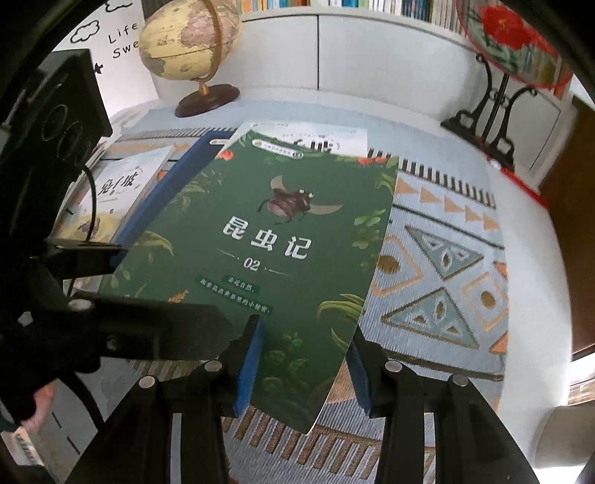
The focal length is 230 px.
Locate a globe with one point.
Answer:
(185, 40)

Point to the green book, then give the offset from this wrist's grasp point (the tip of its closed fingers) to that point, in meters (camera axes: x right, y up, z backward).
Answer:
(275, 260), offset (-0.017, 0.037, -0.023)

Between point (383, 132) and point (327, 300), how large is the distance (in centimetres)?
26.2

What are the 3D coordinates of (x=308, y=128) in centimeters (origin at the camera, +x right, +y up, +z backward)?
(1.2, 17.6, -26.9)

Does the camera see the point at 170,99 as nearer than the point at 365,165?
No

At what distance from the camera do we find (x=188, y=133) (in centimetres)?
28.8

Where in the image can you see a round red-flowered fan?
(509, 37)

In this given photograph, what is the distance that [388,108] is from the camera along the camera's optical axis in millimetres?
318

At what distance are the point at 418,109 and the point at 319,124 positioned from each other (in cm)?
22.0

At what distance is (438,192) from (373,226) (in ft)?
0.382

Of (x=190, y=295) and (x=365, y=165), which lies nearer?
(x=190, y=295)

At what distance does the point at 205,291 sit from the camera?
0.141m

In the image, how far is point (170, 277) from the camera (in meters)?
0.143

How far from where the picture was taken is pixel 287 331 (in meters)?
0.124

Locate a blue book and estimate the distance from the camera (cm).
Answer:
[164, 193], 21.2 cm

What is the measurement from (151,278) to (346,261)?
137 mm

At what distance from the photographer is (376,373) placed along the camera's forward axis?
0.076 meters

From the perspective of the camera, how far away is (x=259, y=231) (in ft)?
0.551

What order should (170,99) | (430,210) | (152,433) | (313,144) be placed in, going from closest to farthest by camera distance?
(152,433) → (430,210) → (313,144) → (170,99)

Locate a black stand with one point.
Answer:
(490,123)

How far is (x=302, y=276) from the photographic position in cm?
14.3

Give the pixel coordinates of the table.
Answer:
[527, 335]

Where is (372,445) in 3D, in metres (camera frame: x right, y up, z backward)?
(0.046, -0.115, -0.104)
